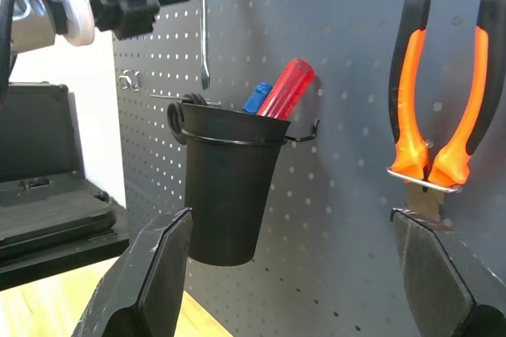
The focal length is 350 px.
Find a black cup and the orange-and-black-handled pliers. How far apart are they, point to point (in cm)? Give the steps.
Black cup: pixel (232, 146), depth ~ 24.5 cm
Orange-and-black-handled pliers: pixel (448, 174), depth ~ 20.0 cm
Gap across the image ~ 13.0 cm
Depth gap = 24.5 - 20.0 = 4.5 cm
Total distance = sqrt(gap across the image**2 + depth gap**2) = sqrt(13.0**2 + 4.5**2) = 13.8 cm
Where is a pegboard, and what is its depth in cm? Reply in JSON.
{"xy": [322, 281], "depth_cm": 33.0}
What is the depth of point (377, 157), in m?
0.265
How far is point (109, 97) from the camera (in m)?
1.068
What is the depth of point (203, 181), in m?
0.258
